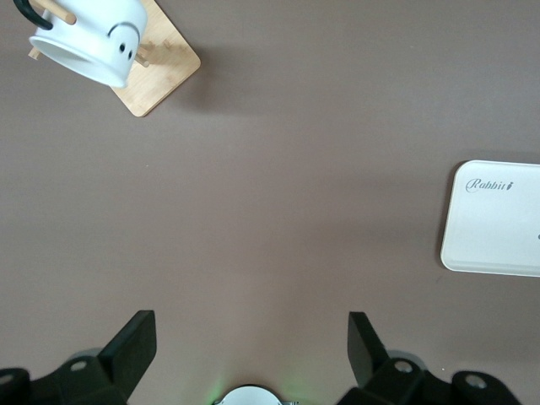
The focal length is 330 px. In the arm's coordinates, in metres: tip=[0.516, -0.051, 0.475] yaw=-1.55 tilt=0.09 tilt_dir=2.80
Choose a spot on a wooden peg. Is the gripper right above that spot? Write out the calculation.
Wooden peg: pixel (68, 17)
Going straight down, the gripper lands at: (275, 196)
Offset right in the image ≈ -0.161 m
Offset up in the image ≈ 0.202 m
Image right, in the arm's axes = (cos(yaw), sin(yaw)) = (cos(-1.55), sin(-1.55)) = (0.021, -1.000)
Image up, in the arm's axes = (-sin(yaw), cos(yaw)) = (1.000, 0.021)
Move = offset right * image right + offset up * image up = -0.161 * (0.021, -1.000) + 0.202 * (1.000, 0.021) = (0.199, 0.165) m
Target = tip + move = (0.516, -0.051) + (0.199, 0.165) = (0.715, 0.114) m
Length of the move = sqrt(0.199^2 + 0.165^2) = 0.259 m
Lined up (within 0.02 m)? 0.259 >= 0.02, so no
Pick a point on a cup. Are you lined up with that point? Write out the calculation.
Cup: pixel (98, 46)
Going straight down, the gripper lands at: (275, 196)
Offset right in the image ≈ -0.161 m
Offset up in the image ≈ 0.192 m
Image right, in the arm's axes = (cos(yaw), sin(yaw)) = (cos(-1.55), sin(-1.55)) = (0.021, -1.000)
Image up, in the arm's axes = (-sin(yaw), cos(yaw)) = (1.000, 0.021)
Move = offset right * image right + offset up * image up = -0.161 * (0.021, -1.000) + 0.192 * (1.000, 0.021) = (0.189, 0.165) m
Target = tip + move = (0.516, -0.051) + (0.189, 0.165) = (0.705, 0.114) m
Length of the move = sqrt(0.189^2 + 0.165^2) = 0.251 m
Lined up (within 0.02 m)? 0.251 >= 0.02, so no
